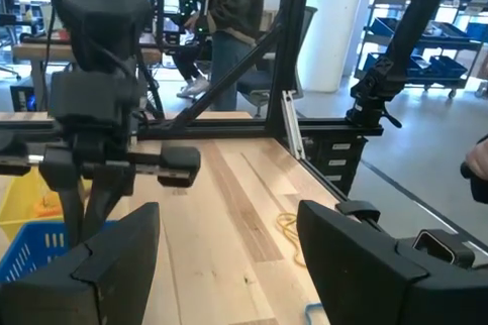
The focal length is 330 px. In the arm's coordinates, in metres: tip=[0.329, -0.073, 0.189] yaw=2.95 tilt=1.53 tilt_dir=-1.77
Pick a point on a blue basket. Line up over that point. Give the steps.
Blue basket: pixel (40, 244)
Going straight down, the gripper lands: below the image
Gap right in the image: about -0.165 m
Gap up in the image: about 0.176 m
Image right, in the arm's axes = (cos(yaw), sin(yaw)) = (cos(2.95), sin(2.95)) = (-0.982, 0.190)
Image up, in the arm's axes = (-sin(yaw), cos(yaw)) = (-0.190, -0.982)
Move = gap right * image right + gap up * image up = -0.165 * (-0.982, 0.190) + 0.176 * (-0.190, -0.982) = (0.129, -0.204) m
New position = tip + move = (0.329, -0.073) + (0.129, -0.204) = (0.458, -0.277) m
Length of the move = sqrt(0.129^2 + (-0.204)^2) = 0.241 m
Lined up before the move (within 0.02 m)? 0.241 >= 0.02, so no
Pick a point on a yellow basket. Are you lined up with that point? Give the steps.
Yellow basket: pixel (26, 190)
Going straight down, the gripper lands: below the image
Gap right in the image: about -0.228 m
Gap up in the image: about 0.276 m
Image right, in the arm's axes = (cos(yaw), sin(yaw)) = (cos(2.95), sin(2.95)) = (-0.982, 0.190)
Image up, in the arm's axes = (-sin(yaw), cos(yaw)) = (-0.190, -0.982)
Move = gap right * image right + gap up * image up = -0.228 * (-0.982, 0.190) + 0.276 * (-0.190, -0.982) = (0.171, -0.314) m
New position = tip + move = (0.329, -0.073) + (0.171, -0.314) = (0.500, -0.387) m
Length of the move = sqrt(0.171^2 + (-0.314)^2) = 0.358 m
Lined up (within 0.02 m)? 0.358 >= 0.02, so no
